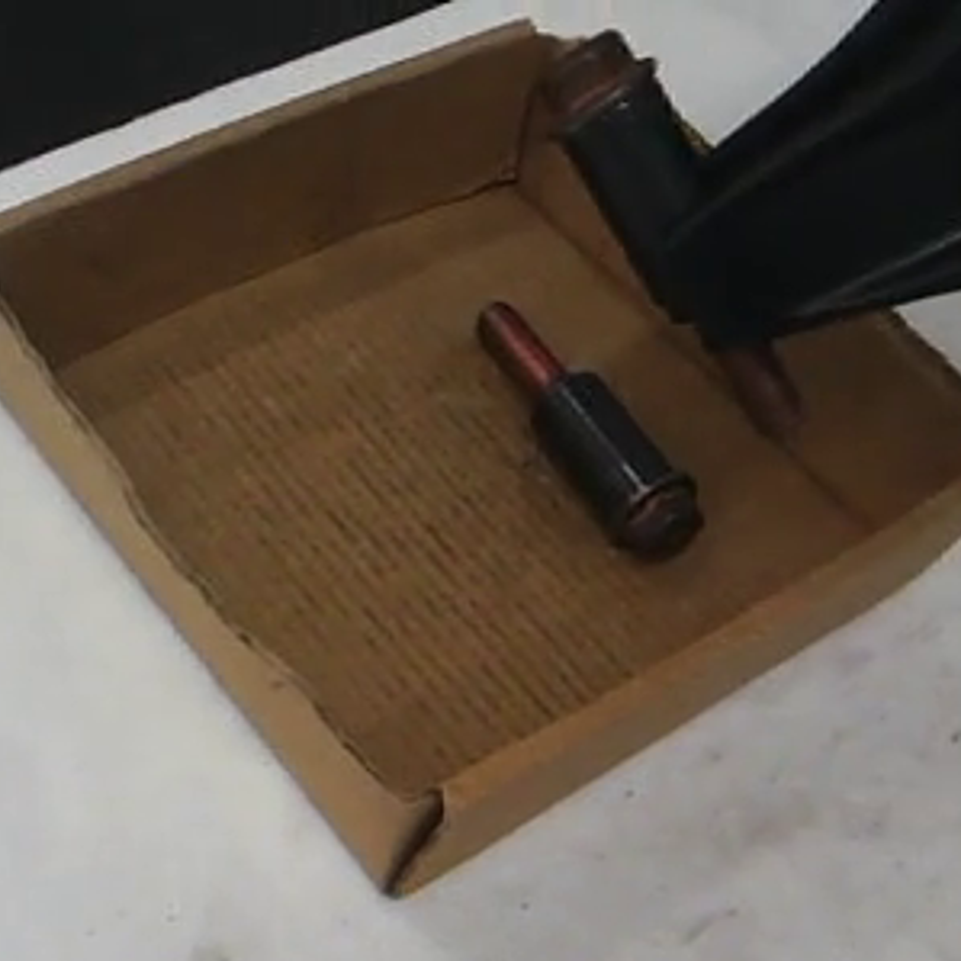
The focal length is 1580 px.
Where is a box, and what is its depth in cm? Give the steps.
Pixel: (229, 329)
Opposite edges: (273, 114), (725, 695)
Size in the image = √((725 − 273)² + (695 − 114)²) = 736 px
True size ≈ 15.5 cm
Depth = focal length × true size / size in the image = 1580 × 15.5 / 736 = 33.3 cm
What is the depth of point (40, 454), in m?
0.334
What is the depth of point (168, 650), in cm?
31.3
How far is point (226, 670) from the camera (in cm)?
29.5
